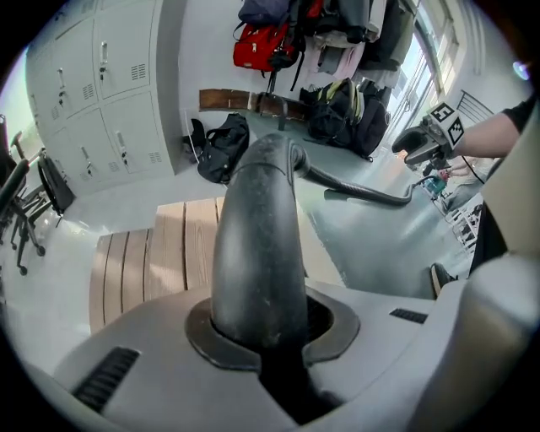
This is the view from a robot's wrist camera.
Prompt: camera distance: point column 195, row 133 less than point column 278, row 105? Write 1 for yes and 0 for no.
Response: 1

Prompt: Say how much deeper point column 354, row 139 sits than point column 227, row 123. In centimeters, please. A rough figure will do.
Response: 17

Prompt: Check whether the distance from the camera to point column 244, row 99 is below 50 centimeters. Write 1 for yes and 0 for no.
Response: 0

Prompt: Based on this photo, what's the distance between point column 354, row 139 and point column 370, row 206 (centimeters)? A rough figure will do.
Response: 64

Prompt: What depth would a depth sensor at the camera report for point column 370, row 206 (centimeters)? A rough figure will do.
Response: 37

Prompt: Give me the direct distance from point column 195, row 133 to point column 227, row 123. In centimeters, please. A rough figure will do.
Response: 34

